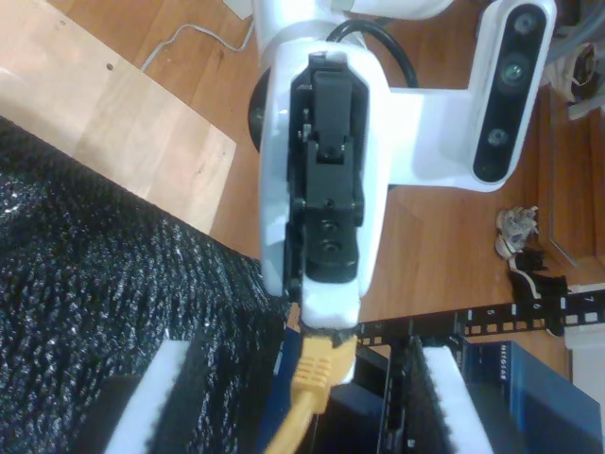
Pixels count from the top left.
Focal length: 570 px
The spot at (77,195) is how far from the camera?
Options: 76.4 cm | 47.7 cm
47.7 cm
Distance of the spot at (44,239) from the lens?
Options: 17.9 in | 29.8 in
17.9 in
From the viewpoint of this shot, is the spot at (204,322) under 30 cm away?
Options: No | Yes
No
